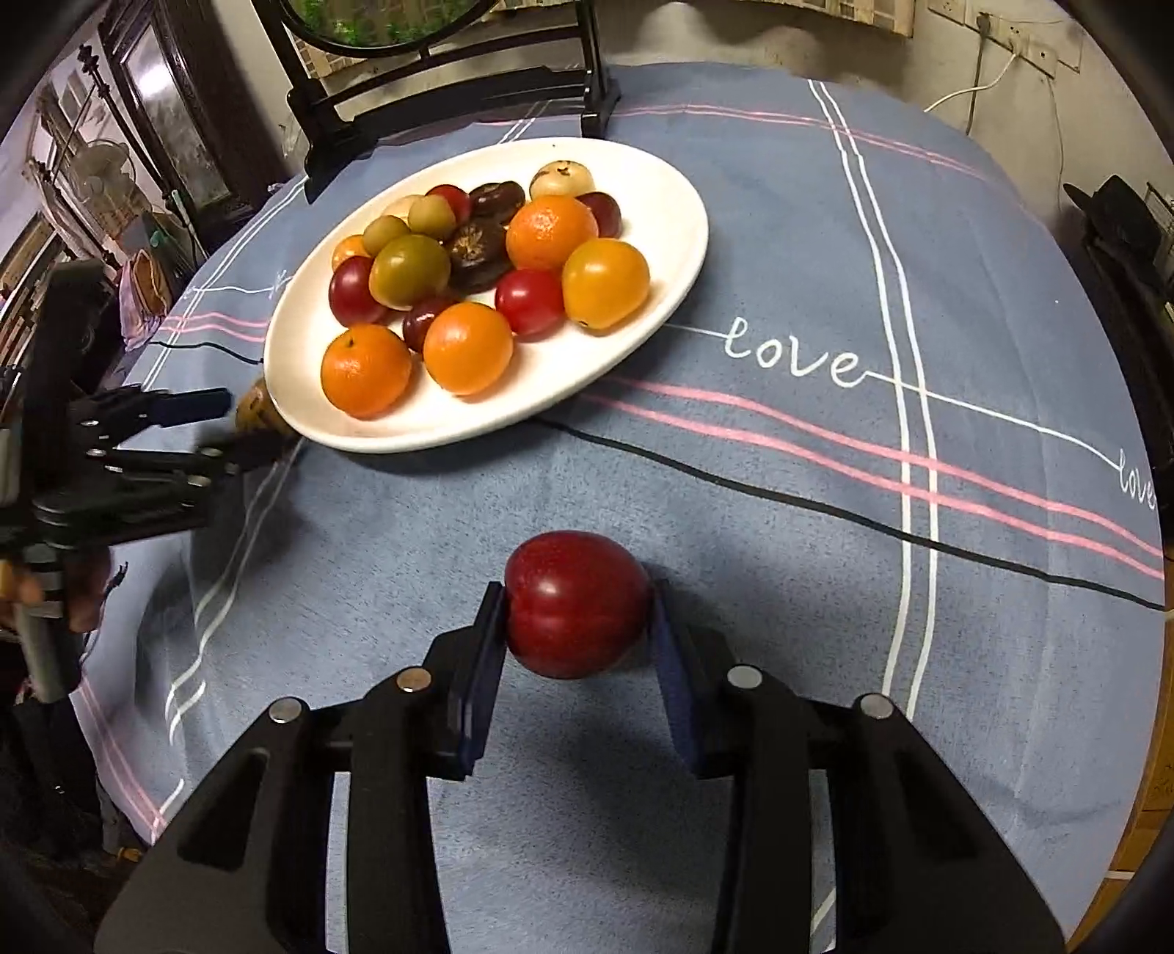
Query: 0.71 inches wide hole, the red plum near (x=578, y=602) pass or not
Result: Nope
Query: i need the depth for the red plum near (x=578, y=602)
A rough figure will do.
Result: 10 centimeters
